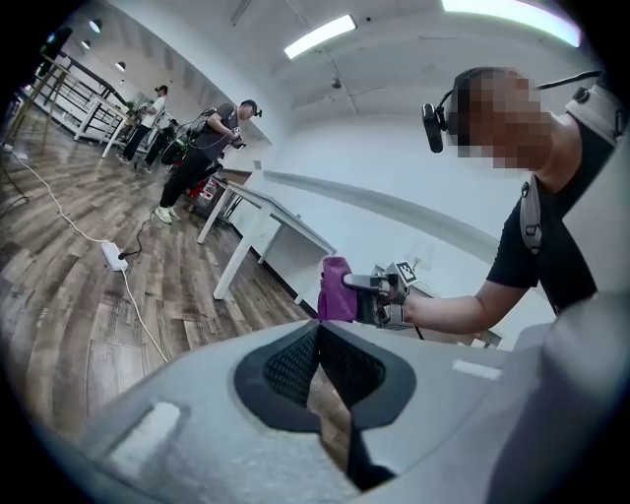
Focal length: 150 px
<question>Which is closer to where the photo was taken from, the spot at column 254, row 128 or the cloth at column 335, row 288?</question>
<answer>cloth at column 335, row 288</answer>
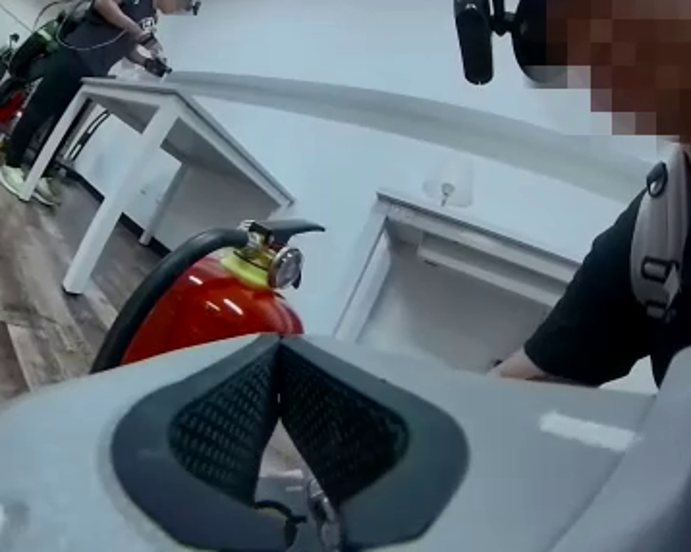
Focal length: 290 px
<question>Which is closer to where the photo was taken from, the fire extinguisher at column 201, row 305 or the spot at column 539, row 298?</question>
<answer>fire extinguisher at column 201, row 305</answer>
